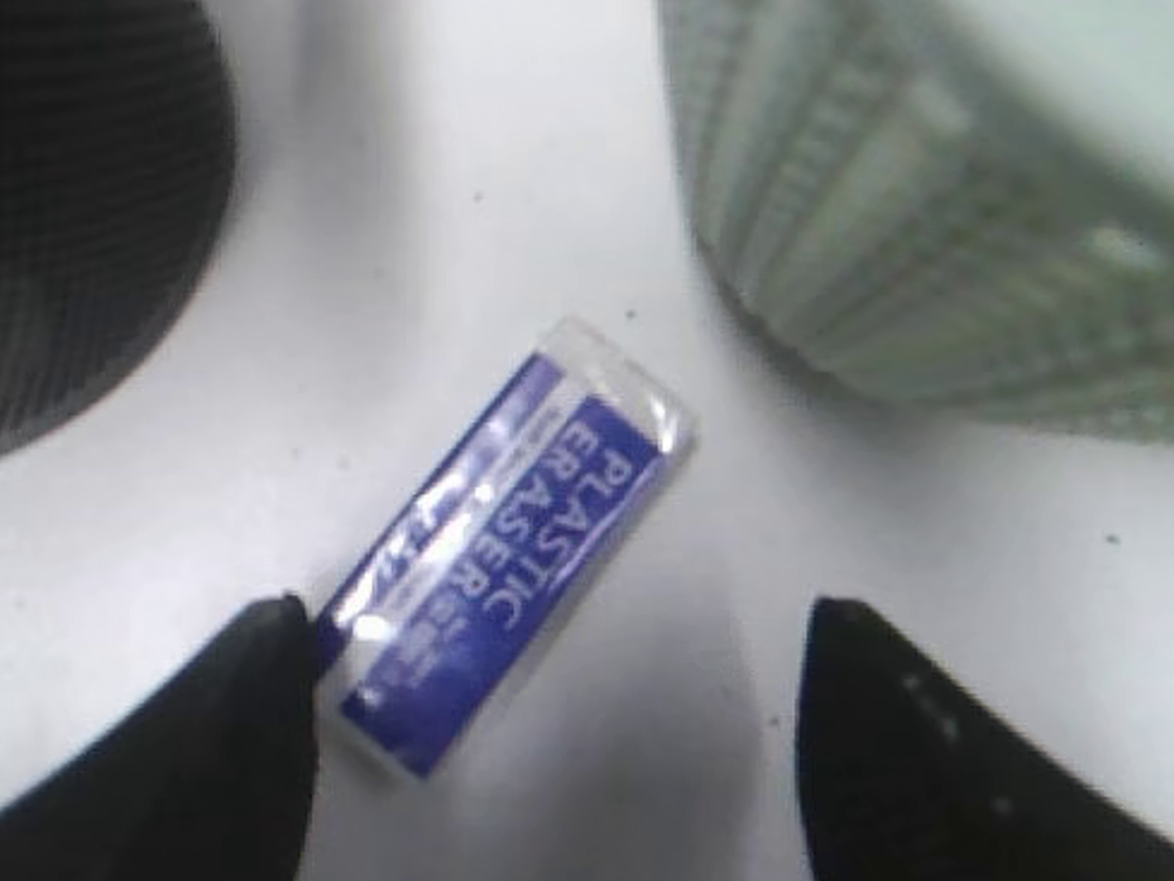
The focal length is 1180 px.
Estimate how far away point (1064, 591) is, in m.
0.14
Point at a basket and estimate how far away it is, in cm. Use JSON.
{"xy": [913, 195], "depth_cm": 6.4}
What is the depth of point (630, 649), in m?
0.14
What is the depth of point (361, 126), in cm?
14.6
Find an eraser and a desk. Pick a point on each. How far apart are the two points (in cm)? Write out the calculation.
Eraser: at (510, 541), depth ≈ 13.2 cm
Desk: at (483, 171), depth ≈ 14.6 cm
Offset across the image ≈ 4.4 cm
Depth offset = 14.6 − 13.2 = 1.4 cm
Straight-line distance = √(offset across the image² + depth offset²) = √(4.4² + 1.4²) = 4.6 cm
